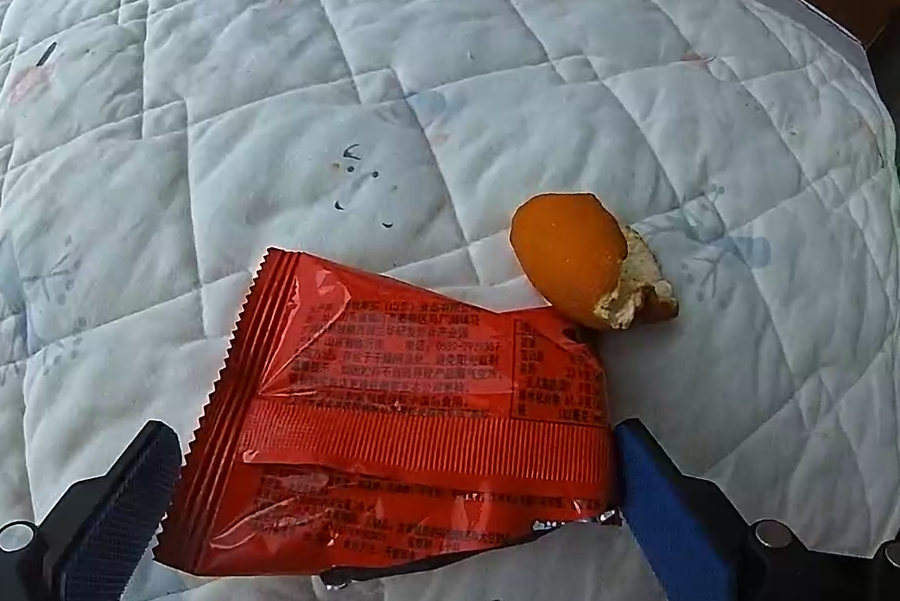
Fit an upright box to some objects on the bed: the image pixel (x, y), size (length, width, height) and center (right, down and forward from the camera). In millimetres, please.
- orange peel: [596, 270], [45, 28, 33], [32, -4, 134] mm

